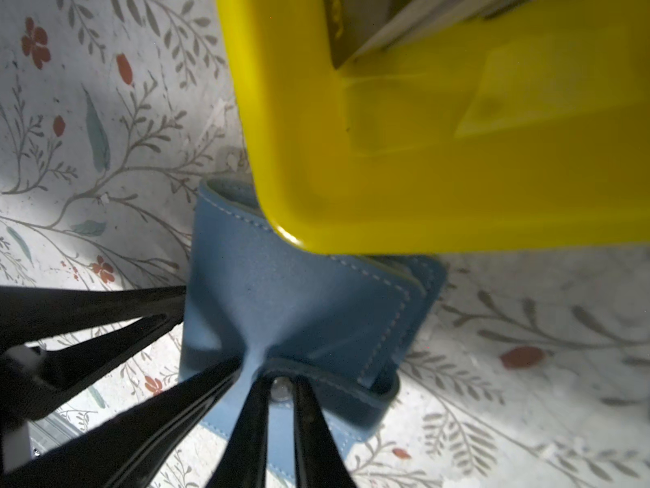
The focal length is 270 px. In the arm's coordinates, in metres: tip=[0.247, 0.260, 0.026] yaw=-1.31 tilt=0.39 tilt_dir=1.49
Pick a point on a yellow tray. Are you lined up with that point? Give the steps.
Yellow tray: at (503, 134)
Where the gripper would land: (303, 356)
Offset right in the picture ≈ 0.049 m
Offset up in the picture ≈ 0.080 m
Picture right, in the arm's axes = (cos(yaw), sin(yaw)) = (cos(-1.31), sin(-1.31)) = (0.258, -0.966)
Picture up, in the arm's axes = (-sin(yaw), cos(yaw)) = (0.966, 0.258)
Move = offset right × picture right + offset up × picture up = 0.049 × (0.258, -0.966) + 0.080 × (0.966, 0.258) = (0.090, -0.027) m
Target = tip + move = (0.247, 0.260) + (0.090, -0.027) = (0.337, 0.233) m
Distance to move = √(0.090² + (-0.027)²) = 0.094 m
Lined up (within 0.02 m)? 0.094 ≥ 0.02, so no
